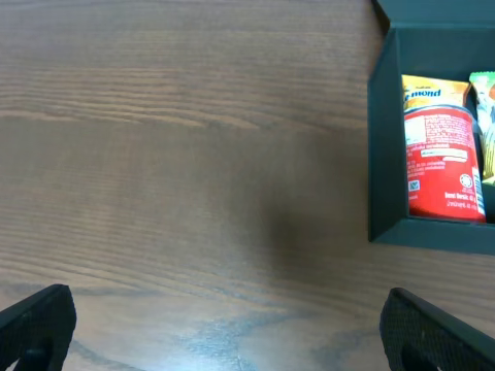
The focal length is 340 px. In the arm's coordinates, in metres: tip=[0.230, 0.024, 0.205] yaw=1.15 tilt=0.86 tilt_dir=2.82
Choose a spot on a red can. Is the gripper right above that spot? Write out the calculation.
Red can: at (441, 153)
Going straight down, the gripper lands at: (250, 320)
Error right in the picture: about 0.153 m
Error up in the picture: about 0.119 m
Picture right, in the arm's axes = (cos(yaw), sin(yaw)) = (cos(1.15), sin(1.15)) = (0.408, 0.913)
Picture up, in the arm's axes = (-sin(yaw), cos(yaw)) = (-0.913, 0.408)
Move = error right * picture right + error up * picture up = 0.153 * (0.408, 0.913) + 0.119 * (-0.913, 0.408) = (-0.046, 0.188) m
Target = tip + move = (0.230, 0.024) + (-0.046, 0.188) = (0.184, 0.212) m
Distance to move = sqrt((-0.046)^2 + 0.188^2) = 0.194 m
Lined up (within 0.02 m)? 0.194 >= 0.02, so no
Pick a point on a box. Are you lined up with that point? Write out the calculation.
Box: at (453, 37)
Going straight down, the gripper lands at: (250, 320)
Error right in the picture: about 0.191 m
Error up in the picture: about 0.234 m
Picture right, in the arm's axes = (cos(yaw), sin(yaw)) = (cos(1.15), sin(1.15)) = (0.408, 0.913)
Picture up, in the arm's axes = (-sin(yaw), cos(yaw)) = (-0.913, 0.408)
Move = error right * picture right + error up * picture up = 0.191 * (0.408, 0.913) + 0.234 * (-0.913, 0.408) = (-0.136, 0.270) m
Target = tip + move = (0.230, 0.024) + (-0.136, 0.270) = (0.094, 0.294) m
Distance to move = sqrt((-0.136)^2 + 0.270^2) = 0.302 m
Lined up (within 0.02 m)? 0.302 >= 0.02, so no
